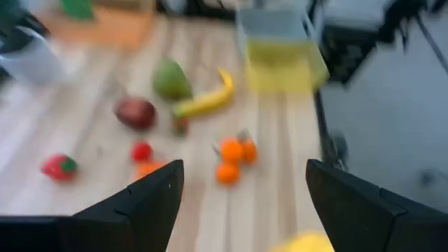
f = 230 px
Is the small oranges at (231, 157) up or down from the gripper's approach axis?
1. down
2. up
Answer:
1. down
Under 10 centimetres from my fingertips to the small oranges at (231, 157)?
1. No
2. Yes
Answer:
1. No
